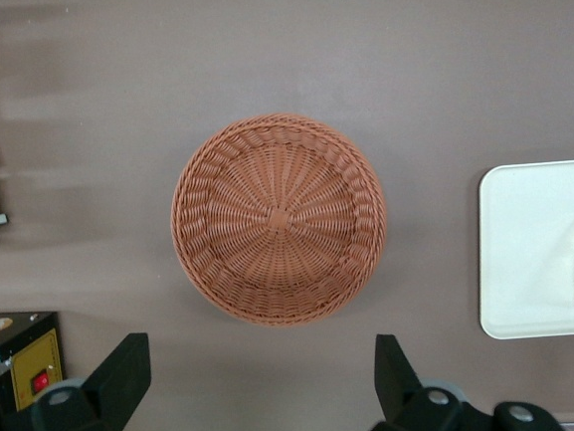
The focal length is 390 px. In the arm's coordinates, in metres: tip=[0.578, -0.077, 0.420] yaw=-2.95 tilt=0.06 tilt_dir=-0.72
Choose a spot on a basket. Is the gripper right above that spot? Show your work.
Basket: pixel (279, 219)
Spot straight below the gripper: (295, 219)
Offset right in the image ≈ -0.023 m
Offset up in the image ≈ 0.000 m
Image right, in the arm's axes = (cos(yaw), sin(yaw)) = (cos(-2.95), sin(-2.95)) = (-0.982, -0.190)
Image up, in the arm's axes = (-sin(yaw), cos(yaw)) = (0.190, -0.982)
Move = offset right · image right + offset up · image up = -0.023 · (-0.982, -0.190) + 0.000 · (0.190, -0.982) = (0.023, 0.004) m
Goal = tip + move = (0.578, -0.077) + (0.023, 0.004) = (0.601, -0.073) m
Length of the move = √(0.023² + 0.004²) = 0.023 m
Lined up (within 0.02 m)? 0.023 ≥ 0.02, so no
